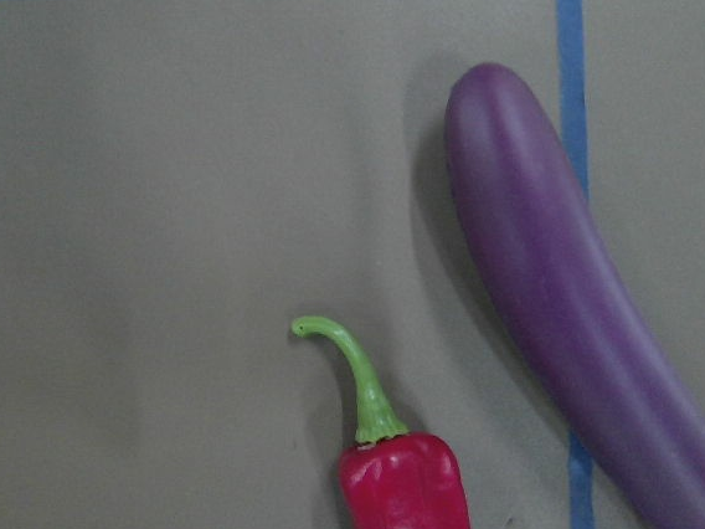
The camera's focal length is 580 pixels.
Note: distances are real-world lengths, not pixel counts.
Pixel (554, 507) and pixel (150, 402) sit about fourteen centimetres from each other.
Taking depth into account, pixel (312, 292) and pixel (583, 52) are thirteen centimetres apart.
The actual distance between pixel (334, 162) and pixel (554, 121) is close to eight centimetres.
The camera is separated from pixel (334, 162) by twenty centimetres.
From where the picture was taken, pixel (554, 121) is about twenty centimetres away.
